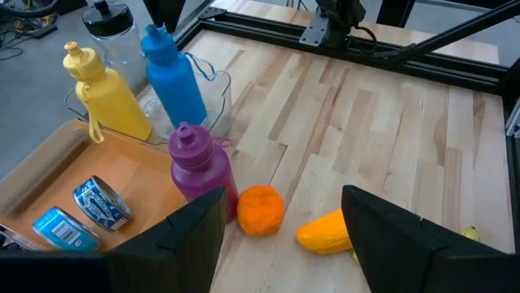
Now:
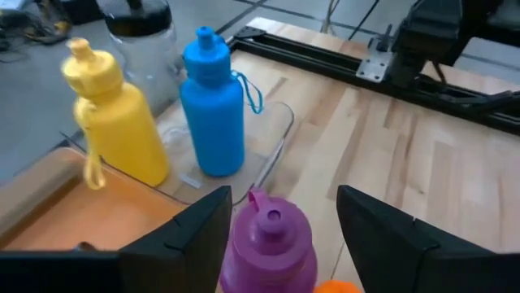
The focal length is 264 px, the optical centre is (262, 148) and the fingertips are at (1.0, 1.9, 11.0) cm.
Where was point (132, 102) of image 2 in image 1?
[114, 81]
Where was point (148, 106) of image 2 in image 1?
[127, 83]
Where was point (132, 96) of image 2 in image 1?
[113, 77]
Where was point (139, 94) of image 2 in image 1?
[118, 74]
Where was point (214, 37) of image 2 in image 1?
[161, 30]
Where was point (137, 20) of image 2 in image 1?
[108, 23]
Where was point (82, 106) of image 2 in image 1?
[80, 87]
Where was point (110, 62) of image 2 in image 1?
[93, 55]
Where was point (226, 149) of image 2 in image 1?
[187, 109]
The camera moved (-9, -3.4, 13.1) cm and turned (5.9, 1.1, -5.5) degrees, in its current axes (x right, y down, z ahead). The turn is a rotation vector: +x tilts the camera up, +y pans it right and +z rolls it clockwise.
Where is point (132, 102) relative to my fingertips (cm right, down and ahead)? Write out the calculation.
In image 1: (114, 81)
Lens distortion: small, but the shift is too small to rely on once the turn is undone
Depth ≈ 27.8 cm
Right of the camera = (x − centre x) × depth ÷ focal length = (132 − 262) × 27.8 ÷ 264 = -13.7 cm
Down from the camera = (y − centre y) × depth ÷ focal length = (102 − 148) × 27.8 ÷ 264 = -4.8 cm
From the fingertips = (right, down, depth) − fingertips = (-13.7, -4.8, 27.8) − (1.0, 1.9, 11.0) = (-14.7, -6.7, 16.8) cm
Between the fingers? no
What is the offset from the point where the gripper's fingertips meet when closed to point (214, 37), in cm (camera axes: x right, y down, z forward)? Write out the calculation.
In image 1: (161, 30)
Lens distortion: small
Corrected for the turn = (161, 30) rotated by (-5.9, -1.1, 5.5) degrees = (170, 52)
Parallax in x = 170 − 214 = -44 px
Pixels from centre = 170 − 262 = -92 px
Depth = (focal length × move right − pixels from centre × move ahead) ÷ parallax = (264 × (-9) − (-92) × 13.1) ÷ (-44) = (-2376 − (-1205.2)) ÷ (-44) = -1170.8 ÷ (-44) = 26.6 cm
Right of the camera = (x − centre x) × depth ÷ focal length = (214 − 262) × 26.6 ÷ 264 = -4.8 cm
Down from the camera = (y − centre y) × depth ÷ focal length = (37 − 148) × 26.6 ÷ 264 = -11.2 cm
From the fingertips = (right, down, depth) − fingertips = (-4.8, -11.2, 26.6) − (1.0, 1.9, 11.0) = (-5.8, -13.1, 15.6) cm
Between the fingers? no
